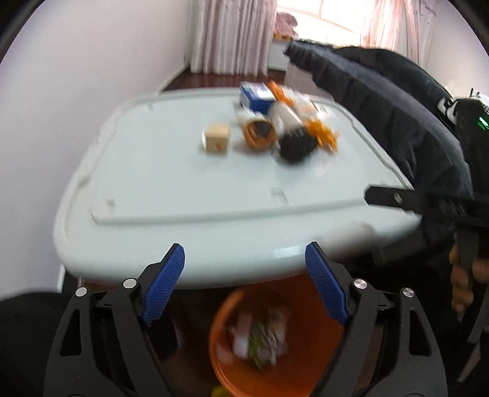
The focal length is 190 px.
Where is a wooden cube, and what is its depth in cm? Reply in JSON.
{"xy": [216, 141], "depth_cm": 27.4}
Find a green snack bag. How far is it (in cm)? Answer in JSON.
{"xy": [264, 342], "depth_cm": 35.1}
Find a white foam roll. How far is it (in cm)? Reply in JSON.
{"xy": [240, 334], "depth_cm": 35.6}
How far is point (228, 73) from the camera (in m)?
1.674
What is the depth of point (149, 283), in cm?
7.2
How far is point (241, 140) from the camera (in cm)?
31.5
